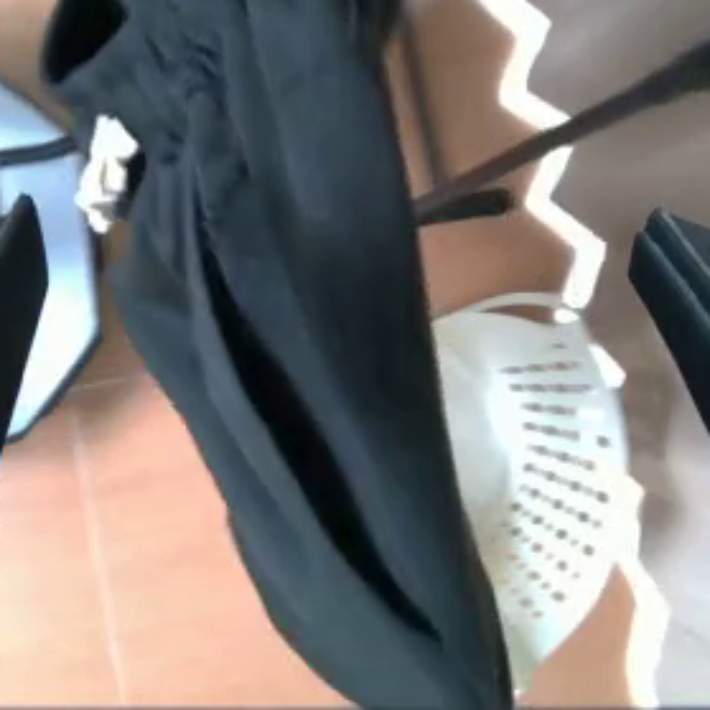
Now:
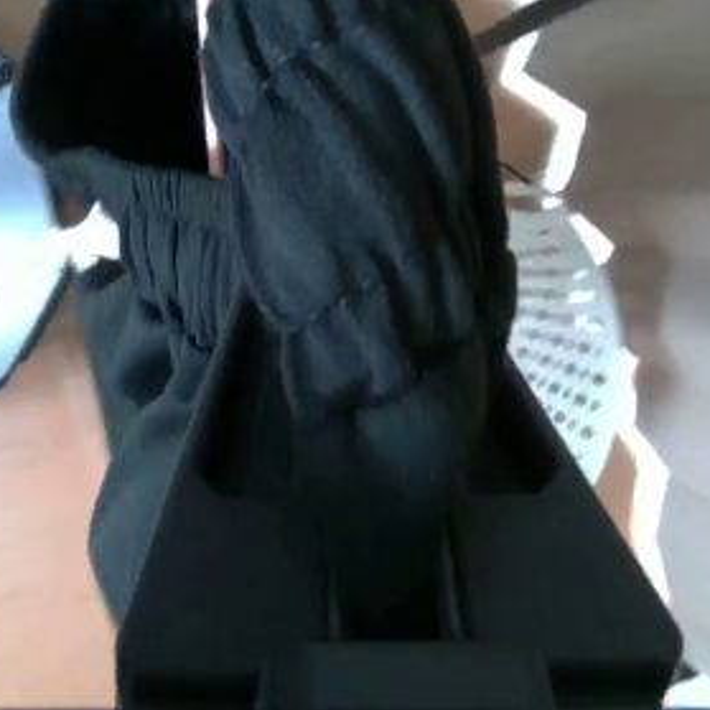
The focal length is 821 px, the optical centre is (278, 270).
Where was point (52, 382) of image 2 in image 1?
[65, 446]
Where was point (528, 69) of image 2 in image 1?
[553, 197]
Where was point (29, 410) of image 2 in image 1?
[38, 474]
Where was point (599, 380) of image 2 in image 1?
[602, 499]
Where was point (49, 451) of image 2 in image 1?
[51, 516]
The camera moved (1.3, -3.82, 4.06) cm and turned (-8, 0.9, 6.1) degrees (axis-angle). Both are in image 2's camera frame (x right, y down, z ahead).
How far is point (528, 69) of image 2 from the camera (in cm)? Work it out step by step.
Match in image 1: (553, 197)
Lens distortion: small
Corrected for the turn = (553, 197) rotated by (8, -0.9, -6.1) degrees = (530, 51)
Parallax in y = 51 - 69 = -18 px
Pixels from centre = 51 - 270 = -219 px
Depth = (focal length * move down - pixels from centre * move ahead) / parallax = (821 * (-3.82) - (-219) * 4.06) / (-18) = (-3136.22 - (-889.14)) / (-18) = -2247.08 / (-18) = 124.8 cm
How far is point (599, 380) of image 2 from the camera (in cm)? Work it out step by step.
Match in image 1: (602, 499)
Lens distortion: small
Corrected for the turn = (602, 499) rotated by (8, -0.9, -6.1) degrees = (595, 345)
Parallax in y = 345 - 380 = -35 px
Pixels from centre = 345 - 270 = 75 px
Depth = (focal length * move down - pixels from centre * move ahead) / parallax = (821 * (-3.82) - 75 * 4.06) / (-35) = (-3136.22 - 304.5) / (-35) = -3440.72 / (-35) = 98.3 cm
